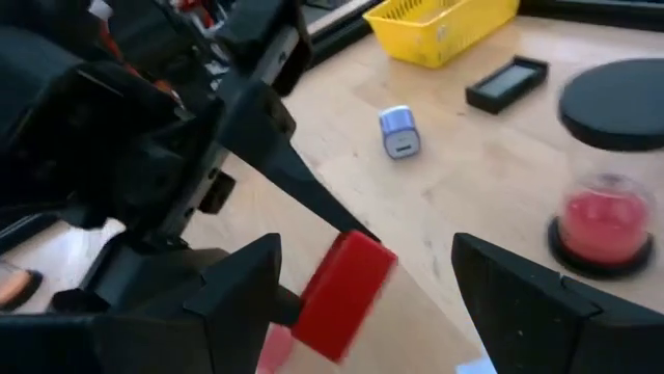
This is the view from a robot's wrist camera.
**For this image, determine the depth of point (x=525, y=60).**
297 millimetres

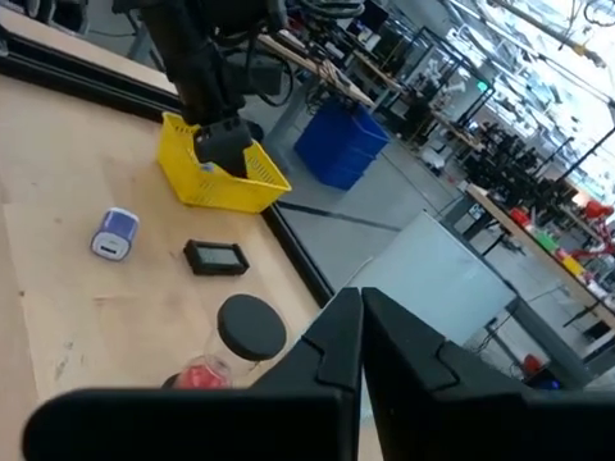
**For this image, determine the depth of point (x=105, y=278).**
344 millimetres

